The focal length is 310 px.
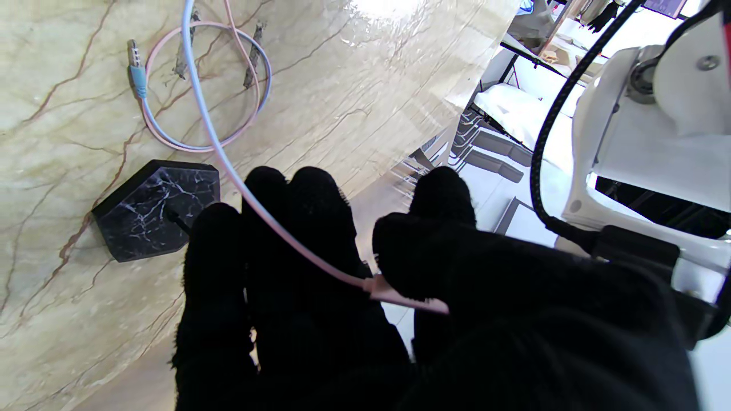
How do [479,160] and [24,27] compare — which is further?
[479,160]

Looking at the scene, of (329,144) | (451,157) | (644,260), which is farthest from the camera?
(451,157)

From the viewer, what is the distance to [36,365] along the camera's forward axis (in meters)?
0.25

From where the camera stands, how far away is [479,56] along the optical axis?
2.489 feet

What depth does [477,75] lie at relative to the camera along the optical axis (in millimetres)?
853

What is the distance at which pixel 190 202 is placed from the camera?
256 mm

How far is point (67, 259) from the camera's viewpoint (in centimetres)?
21.5

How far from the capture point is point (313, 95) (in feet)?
1.07

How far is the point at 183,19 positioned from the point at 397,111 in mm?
411

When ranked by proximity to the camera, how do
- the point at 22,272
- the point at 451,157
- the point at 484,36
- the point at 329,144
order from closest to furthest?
the point at 22,272 → the point at 329,144 → the point at 484,36 → the point at 451,157

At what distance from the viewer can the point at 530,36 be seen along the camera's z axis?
209.8cm

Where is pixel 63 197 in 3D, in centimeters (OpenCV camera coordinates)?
(-18.5, -0.5, 18.9)

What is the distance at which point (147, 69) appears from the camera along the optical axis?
0.597ft

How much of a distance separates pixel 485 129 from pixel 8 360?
49.21 inches

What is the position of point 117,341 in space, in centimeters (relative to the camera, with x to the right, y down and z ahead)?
(-25.0, 13.8, 31.1)

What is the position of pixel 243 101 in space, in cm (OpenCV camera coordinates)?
(-10.1, -8.5, 25.6)

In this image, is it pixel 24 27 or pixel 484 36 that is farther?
pixel 484 36

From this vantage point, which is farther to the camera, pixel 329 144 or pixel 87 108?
pixel 329 144

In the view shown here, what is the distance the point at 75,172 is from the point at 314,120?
0.22 meters

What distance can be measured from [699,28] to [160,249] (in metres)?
0.35

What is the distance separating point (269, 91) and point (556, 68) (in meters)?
2.05

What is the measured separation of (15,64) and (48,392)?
30.0cm

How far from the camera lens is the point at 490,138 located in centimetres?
115.4
